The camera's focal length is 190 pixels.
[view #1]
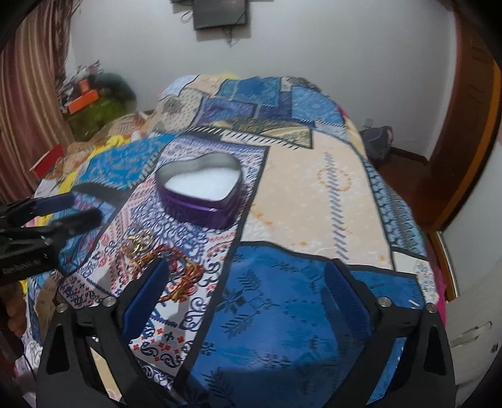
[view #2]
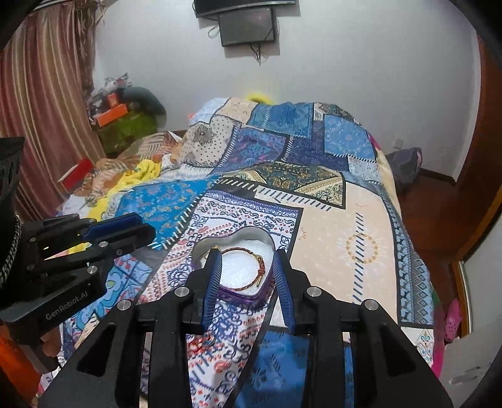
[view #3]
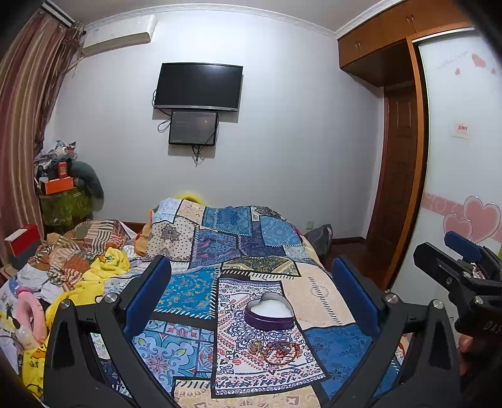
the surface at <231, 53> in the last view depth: 1379 millimeters
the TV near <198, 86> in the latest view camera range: 1355 millimeters
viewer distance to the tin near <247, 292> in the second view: 191 millimeters
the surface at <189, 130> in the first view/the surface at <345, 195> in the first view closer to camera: the surface at <345, 195> in the first view
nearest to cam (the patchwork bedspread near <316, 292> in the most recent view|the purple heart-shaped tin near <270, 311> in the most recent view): the purple heart-shaped tin
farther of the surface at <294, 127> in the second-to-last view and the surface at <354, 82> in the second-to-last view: the surface at <354, 82> in the second-to-last view
